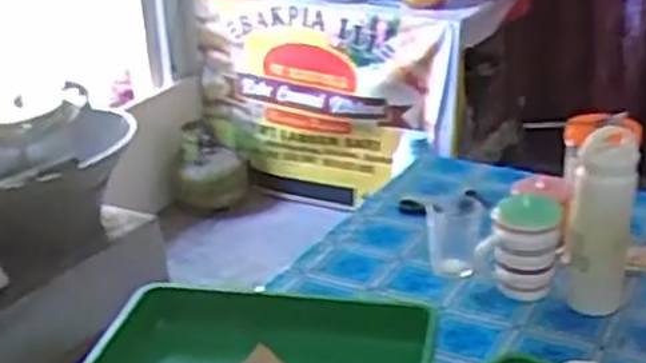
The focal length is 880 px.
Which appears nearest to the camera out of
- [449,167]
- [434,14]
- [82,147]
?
[449,167]

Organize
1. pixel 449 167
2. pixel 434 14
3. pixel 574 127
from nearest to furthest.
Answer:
pixel 574 127, pixel 449 167, pixel 434 14

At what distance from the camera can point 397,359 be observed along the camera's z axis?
37.26 inches

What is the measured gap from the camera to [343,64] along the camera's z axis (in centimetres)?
256.8

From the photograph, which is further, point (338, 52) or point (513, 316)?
point (338, 52)

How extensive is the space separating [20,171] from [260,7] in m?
1.240

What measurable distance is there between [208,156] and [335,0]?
0.678m

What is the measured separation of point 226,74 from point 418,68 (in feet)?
2.351

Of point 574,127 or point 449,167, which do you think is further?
point 449,167

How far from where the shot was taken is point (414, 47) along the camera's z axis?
2.437m

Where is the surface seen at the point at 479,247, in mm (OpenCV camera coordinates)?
(192, 81, 1077)

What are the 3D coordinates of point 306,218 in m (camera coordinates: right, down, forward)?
(-0.049, 0.108, 2.600)

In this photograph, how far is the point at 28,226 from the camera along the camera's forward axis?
1669 millimetres

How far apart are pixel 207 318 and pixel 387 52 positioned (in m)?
1.593

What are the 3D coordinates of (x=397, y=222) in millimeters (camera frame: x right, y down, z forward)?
(106, 58, 1257)

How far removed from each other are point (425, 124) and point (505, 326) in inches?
59.94

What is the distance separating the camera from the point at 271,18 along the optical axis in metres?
2.715

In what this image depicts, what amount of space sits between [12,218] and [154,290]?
753 mm

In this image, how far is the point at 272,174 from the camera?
2.896 m

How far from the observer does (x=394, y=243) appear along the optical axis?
1.207 metres

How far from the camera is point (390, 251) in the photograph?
119.2 centimetres

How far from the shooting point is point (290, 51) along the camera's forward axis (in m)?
2.624

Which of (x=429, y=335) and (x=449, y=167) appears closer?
(x=429, y=335)
